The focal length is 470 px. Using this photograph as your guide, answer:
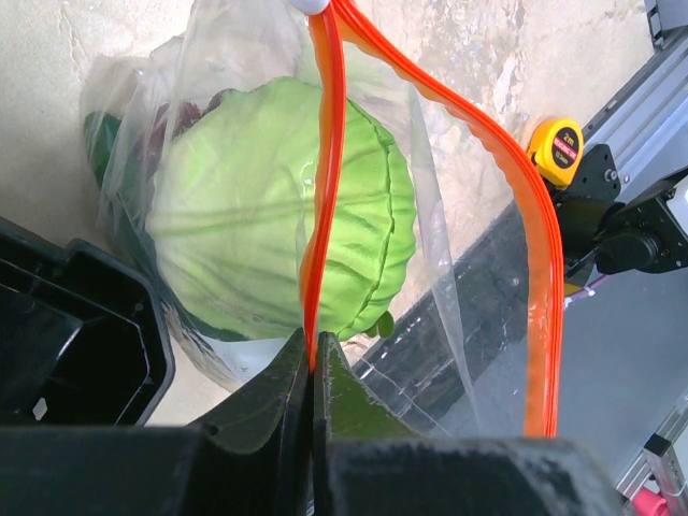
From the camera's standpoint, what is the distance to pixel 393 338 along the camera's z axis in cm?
42.4

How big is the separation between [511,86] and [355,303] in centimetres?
36.3

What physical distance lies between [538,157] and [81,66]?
383 millimetres

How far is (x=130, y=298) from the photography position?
0.21 meters

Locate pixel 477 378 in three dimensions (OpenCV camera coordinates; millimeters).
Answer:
(140, 127, 487)

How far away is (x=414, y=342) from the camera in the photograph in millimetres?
436

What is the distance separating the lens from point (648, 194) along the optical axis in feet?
1.26

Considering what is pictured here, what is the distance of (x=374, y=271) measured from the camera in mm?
148

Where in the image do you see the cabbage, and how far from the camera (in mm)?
(276, 231), 146 mm

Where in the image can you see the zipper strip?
[321,215]

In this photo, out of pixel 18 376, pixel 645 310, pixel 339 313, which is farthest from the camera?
pixel 645 310

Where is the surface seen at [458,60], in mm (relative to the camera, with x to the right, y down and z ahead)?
(97, -167, 393)

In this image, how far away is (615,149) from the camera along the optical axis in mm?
516

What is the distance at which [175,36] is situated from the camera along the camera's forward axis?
282 mm

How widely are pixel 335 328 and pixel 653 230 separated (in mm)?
345

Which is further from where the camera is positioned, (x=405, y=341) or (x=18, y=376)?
(x=405, y=341)

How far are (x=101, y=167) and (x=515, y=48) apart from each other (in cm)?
36.2

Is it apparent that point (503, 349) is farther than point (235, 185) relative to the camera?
Yes

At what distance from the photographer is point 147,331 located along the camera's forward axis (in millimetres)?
214
